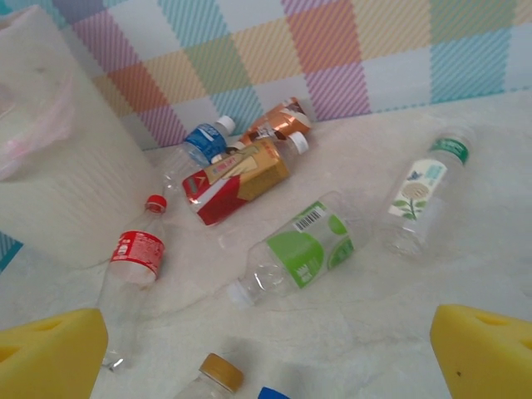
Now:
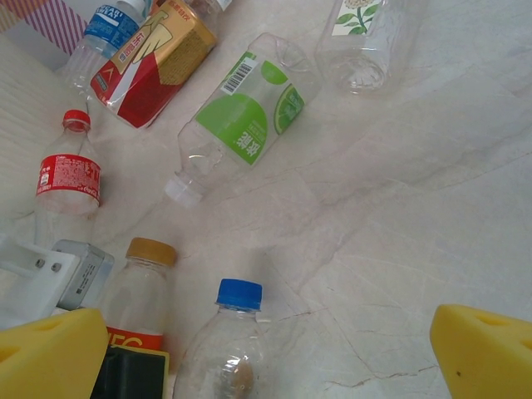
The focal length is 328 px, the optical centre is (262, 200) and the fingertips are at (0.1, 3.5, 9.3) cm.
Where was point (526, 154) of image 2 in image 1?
out of view
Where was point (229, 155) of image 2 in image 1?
[287, 278]
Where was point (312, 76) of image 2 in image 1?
[364, 232]
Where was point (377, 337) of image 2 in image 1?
out of view
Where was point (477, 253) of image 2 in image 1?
out of view
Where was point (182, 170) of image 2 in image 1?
[244, 279]
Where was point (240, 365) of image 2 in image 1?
out of view
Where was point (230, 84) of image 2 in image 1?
[301, 223]
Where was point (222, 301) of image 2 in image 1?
out of view
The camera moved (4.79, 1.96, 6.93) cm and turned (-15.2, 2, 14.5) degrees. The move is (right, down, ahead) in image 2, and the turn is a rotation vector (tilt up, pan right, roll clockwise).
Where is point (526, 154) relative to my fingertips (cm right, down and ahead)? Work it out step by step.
Same point in image 1: out of view, so can't triangulate
Depth by eye ≈ 20.4 cm
Right of the camera ≈ 16.7 cm
Down from the camera ≈ -2.9 cm
From the fingertips = (right, down, depth) - fingertips = (16.7, -2.9, 20.4) - (0.1, 3.5, 9.3) = (16.6, -6.4, 11.1) cm
Between the fingers? no
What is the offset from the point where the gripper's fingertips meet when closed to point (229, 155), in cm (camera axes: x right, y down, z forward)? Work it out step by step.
Same point in image 1: (287, 278)
Lens distortion: small
Corrected for the turn = (287, 278) rotated by (15.2, -2, -14.5) degrees = (282, 183)
Disparity in x = 282 - 229 = 53 px
Pixels from centre = 282 - 262 = 20 px
Depth = (focal length * move right - pixels from centre * move ahead) / disparity = (328 * 4.79 - 20 * 6.93) / 53 = (1571.12 - 138.6) / 53 = 1432.52 / 53 = 27.0 cm
Right of the camera = (x - centre x) * depth / focal length = (229 - 262) * 27.0 / 328 = -2.7 cm
Down from the camera = (y - centre y) * depth / focal length = (155 - 200) * 27.0 / 328 = -3.7 cm
From the fingertips = (right, down, depth) - fingertips = (-2.7, -3.7, 27.0) - (0.1, 3.5, 9.3) = (-2.8, -7.2, 17.7) cm
Between the fingers? no
